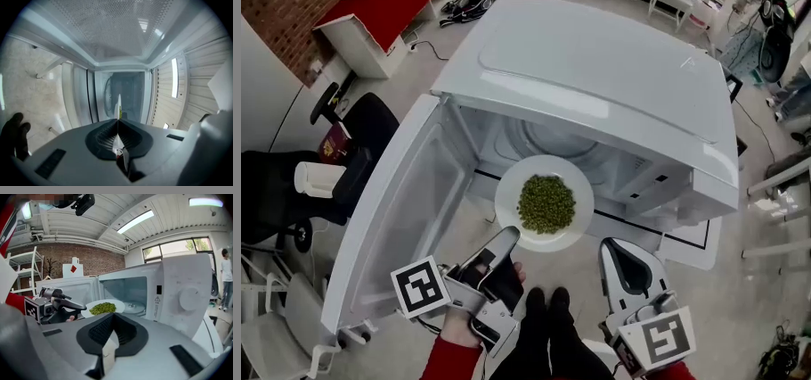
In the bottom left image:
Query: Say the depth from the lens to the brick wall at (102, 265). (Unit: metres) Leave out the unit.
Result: 2.37
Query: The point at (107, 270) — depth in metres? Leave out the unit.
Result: 2.56
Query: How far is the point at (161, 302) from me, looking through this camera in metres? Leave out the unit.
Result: 0.12
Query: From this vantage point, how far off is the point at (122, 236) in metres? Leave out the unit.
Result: 1.83
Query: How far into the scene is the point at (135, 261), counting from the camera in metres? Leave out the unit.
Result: 2.86
